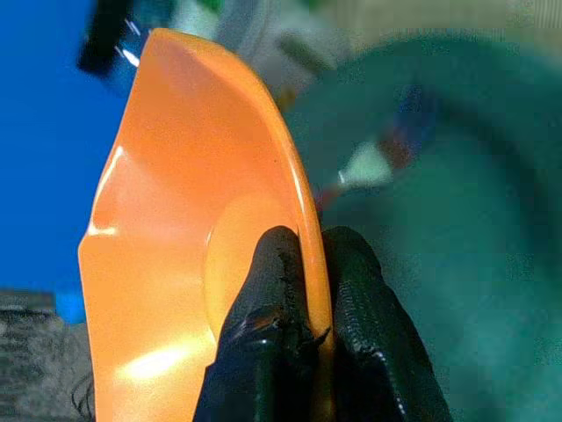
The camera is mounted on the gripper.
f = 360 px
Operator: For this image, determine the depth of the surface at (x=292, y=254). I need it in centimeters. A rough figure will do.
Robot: 8 centimeters.
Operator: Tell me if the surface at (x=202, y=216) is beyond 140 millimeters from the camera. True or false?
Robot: True.
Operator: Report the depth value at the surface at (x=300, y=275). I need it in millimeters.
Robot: 72 millimeters.
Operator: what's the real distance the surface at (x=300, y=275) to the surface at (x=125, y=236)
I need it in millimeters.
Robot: 160 millimeters.
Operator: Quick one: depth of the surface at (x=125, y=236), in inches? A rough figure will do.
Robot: 8 inches.
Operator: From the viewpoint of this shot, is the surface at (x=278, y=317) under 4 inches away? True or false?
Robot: True.
